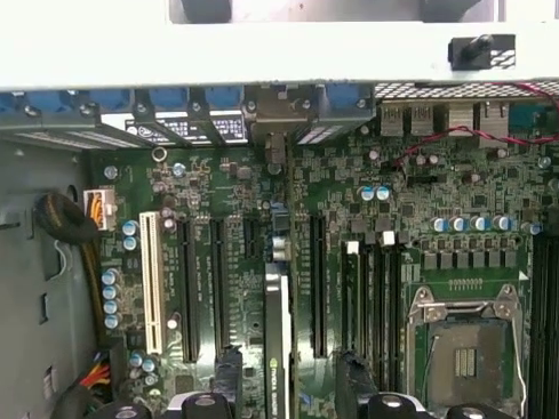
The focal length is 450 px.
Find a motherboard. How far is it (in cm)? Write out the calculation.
Pixel: (382, 244)
Opposite edges: (104, 318), (535, 280)
Size in pixels = √((535 − 104)² + (318 − 280)²) = 433 px
Real size ≈ 27.5 cm
Distance from the camera = focal length × real size / size in pixels = 450 × 27.5 / 433 = 28.6 cm
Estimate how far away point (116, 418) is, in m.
0.10
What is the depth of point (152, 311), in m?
0.27
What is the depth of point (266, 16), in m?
0.28
